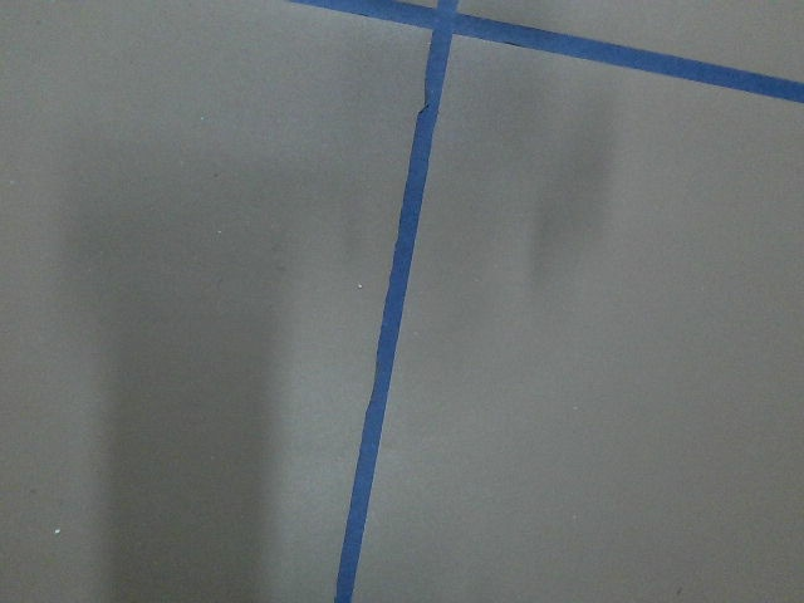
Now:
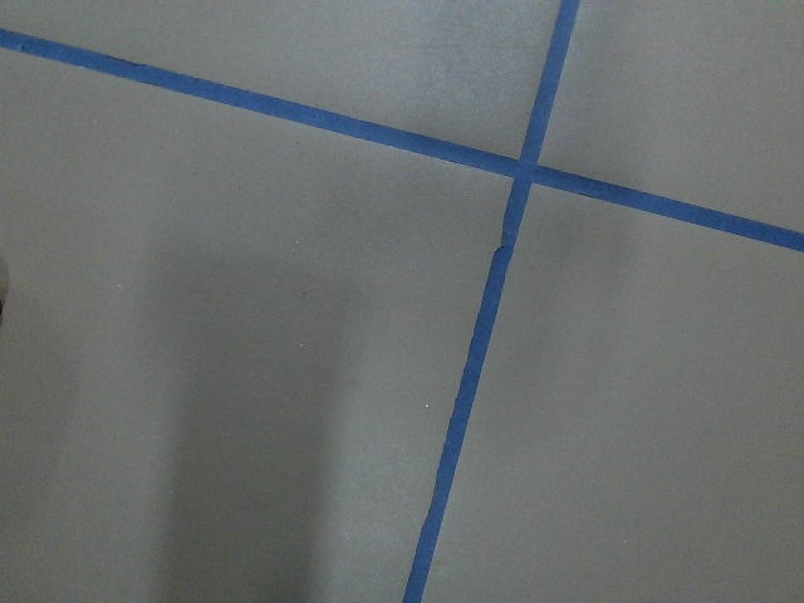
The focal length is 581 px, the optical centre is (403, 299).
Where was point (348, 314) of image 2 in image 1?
[267, 194]
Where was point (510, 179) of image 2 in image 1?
[429, 30]
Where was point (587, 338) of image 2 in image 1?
[522, 200]
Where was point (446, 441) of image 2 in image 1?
[384, 320]
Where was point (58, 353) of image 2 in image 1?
out of view
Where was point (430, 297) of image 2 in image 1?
[353, 168]
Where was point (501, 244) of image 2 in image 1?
[425, 104]
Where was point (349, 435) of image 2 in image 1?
[282, 322]
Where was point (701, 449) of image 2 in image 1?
[646, 306]
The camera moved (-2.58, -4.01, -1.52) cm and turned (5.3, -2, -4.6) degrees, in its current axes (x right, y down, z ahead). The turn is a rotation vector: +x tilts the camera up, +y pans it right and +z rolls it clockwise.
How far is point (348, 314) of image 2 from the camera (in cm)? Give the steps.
Same point in image 1: (267, 194)
Lens distortion: small
Without the rotation = (267, 194) rotated by (-5.3, 2, 4.6) degrees = (296, 240)
Shift in y = 240 - 314 = -74 px
Pixels from centre = 240 - 299 = -59 px
Depth = (focal length * move down - pixels from centre * move ahead) / shift = (581 * (-4.01) - (-59) * (-1.52)) / (-74) = (-2329.81 - 89.68) / (-74) = -2419.49 / (-74) = 32.7 cm
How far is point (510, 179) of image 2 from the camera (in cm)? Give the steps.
Same point in image 1: (429, 30)
Lens distortion: small
Without the rotation = (429, 30) rotated by (-5.3, 2, 4.6) degrees = (467, 96)
Shift in y = 96 - 179 = -83 px
Pixels from centre = 96 - 299 = -203 px
Depth = (focal length * move down - pixels from centre * move ahead) / shift = (581 * (-4.01) - (-203) * (-1.52)) / (-83) = (-2329.81 - 308.56) / (-83) = -2638.37 / (-83) = 31.8 cm
